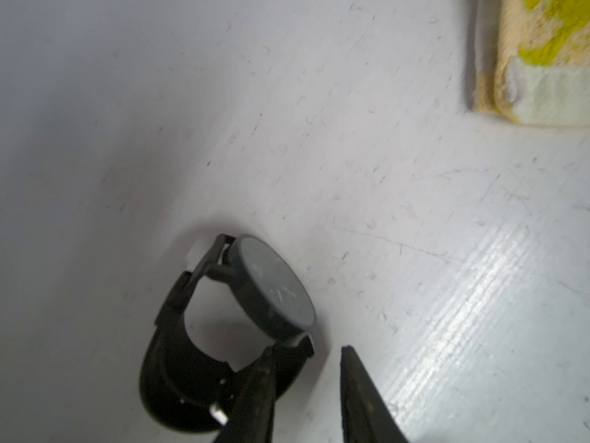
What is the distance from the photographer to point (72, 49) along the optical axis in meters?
0.122

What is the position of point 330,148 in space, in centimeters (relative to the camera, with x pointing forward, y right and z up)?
(10.6, 1.6, 3.0)

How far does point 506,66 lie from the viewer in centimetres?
8.9

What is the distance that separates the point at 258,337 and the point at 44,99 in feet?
0.481

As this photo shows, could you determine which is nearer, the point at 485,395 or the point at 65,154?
the point at 485,395

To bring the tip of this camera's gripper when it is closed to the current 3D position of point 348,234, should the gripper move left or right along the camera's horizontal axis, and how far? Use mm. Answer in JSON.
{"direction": "right", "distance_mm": 18}

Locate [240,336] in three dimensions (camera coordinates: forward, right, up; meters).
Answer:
(0.113, -0.024, -0.048)

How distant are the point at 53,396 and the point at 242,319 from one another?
0.323 feet

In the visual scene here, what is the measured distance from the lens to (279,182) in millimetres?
110

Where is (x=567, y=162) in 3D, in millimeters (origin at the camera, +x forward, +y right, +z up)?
(95, 111, 23)

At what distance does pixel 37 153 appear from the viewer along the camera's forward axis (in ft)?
0.408

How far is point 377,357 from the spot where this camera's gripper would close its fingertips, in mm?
32

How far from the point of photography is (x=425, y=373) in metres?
0.103

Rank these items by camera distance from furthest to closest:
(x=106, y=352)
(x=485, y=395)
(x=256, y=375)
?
1. (x=106, y=352)
2. (x=485, y=395)
3. (x=256, y=375)

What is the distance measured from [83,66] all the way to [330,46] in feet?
0.382

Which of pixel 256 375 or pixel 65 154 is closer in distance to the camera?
pixel 256 375

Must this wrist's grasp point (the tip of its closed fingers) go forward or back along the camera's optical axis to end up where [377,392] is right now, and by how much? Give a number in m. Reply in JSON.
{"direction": "back", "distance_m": 0.024}

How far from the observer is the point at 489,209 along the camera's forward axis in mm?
98

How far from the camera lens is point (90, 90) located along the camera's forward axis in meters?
0.121

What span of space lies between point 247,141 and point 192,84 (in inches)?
1.41

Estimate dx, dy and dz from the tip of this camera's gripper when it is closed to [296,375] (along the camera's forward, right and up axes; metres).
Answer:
(0.012, -0.004, -0.013)

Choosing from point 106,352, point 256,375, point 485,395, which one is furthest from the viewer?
point 106,352

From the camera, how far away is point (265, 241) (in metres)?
0.111

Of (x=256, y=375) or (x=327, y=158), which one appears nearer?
(x=256, y=375)

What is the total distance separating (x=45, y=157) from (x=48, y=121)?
1.6 centimetres

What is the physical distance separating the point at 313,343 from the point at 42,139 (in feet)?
0.509

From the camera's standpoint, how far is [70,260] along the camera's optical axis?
123mm
